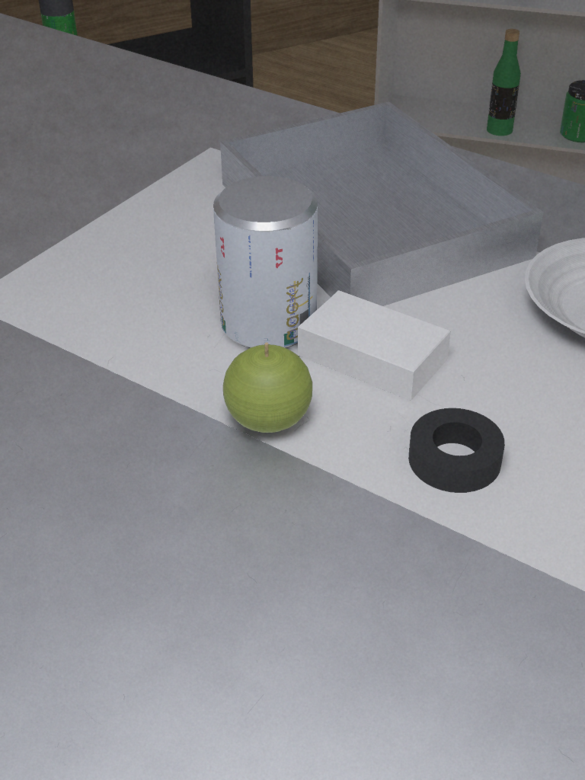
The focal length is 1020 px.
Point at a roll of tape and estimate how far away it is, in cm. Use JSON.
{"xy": [452, 466], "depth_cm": 64.0}
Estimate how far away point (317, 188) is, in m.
0.95
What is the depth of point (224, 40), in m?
1.98
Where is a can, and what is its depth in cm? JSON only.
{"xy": [266, 259], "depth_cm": 70.8}
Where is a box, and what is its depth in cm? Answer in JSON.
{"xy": [374, 344], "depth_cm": 72.4}
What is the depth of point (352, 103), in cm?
320.5
